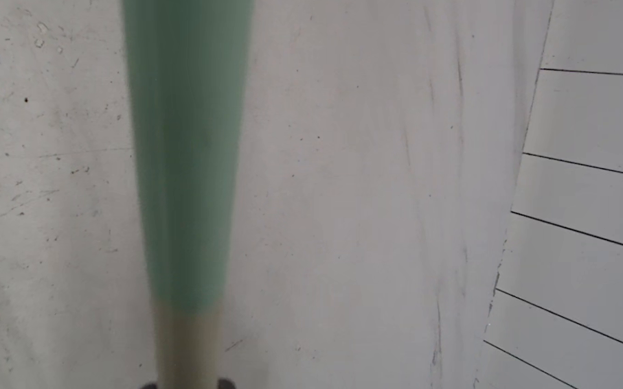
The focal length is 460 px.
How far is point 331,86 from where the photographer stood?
27.6 centimetres

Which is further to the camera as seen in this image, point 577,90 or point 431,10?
point 577,90

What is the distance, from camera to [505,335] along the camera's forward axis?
563 millimetres

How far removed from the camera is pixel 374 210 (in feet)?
1.120

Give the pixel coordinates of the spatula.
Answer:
(188, 90)

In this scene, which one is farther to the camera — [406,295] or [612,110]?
[612,110]

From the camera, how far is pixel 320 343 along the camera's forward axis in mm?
336

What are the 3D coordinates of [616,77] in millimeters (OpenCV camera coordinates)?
(252, -98, 479)

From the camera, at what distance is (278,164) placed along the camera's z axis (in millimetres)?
261

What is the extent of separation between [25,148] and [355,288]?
0.812 feet

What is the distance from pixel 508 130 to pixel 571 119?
83 millimetres

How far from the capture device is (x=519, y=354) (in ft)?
1.827

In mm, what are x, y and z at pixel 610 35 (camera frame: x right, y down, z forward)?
(248, -133, 477)

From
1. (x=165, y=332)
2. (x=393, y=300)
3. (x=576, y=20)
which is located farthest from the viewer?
(x=576, y=20)

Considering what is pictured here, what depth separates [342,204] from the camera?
0.313 meters

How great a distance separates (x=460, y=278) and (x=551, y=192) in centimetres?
13.1

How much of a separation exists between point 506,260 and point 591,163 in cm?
11.6

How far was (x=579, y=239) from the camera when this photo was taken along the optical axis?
51.2cm
